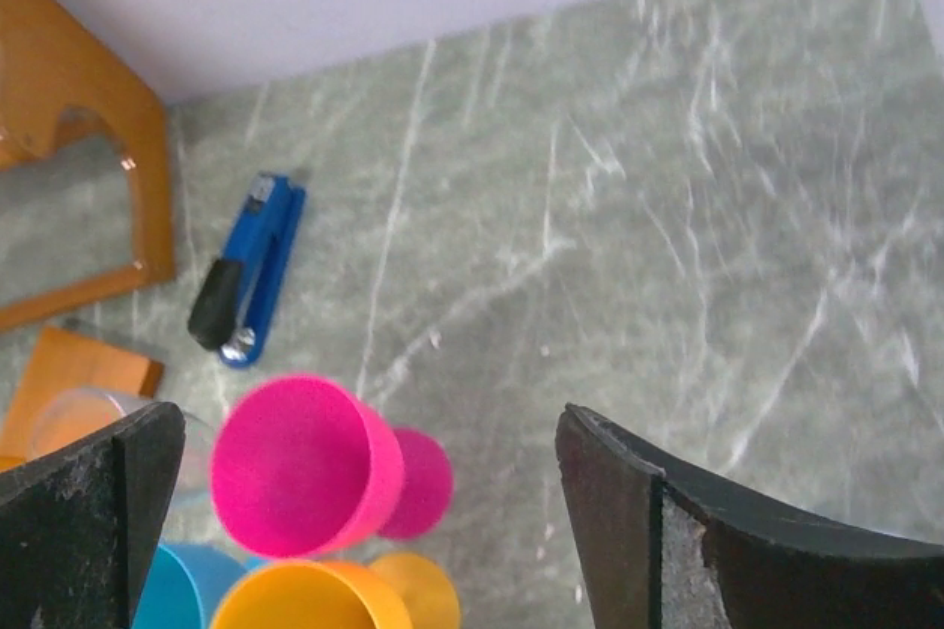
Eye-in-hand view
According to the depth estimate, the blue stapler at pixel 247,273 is 47.2 cm from the camera.
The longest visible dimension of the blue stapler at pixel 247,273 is 14.8 cm.
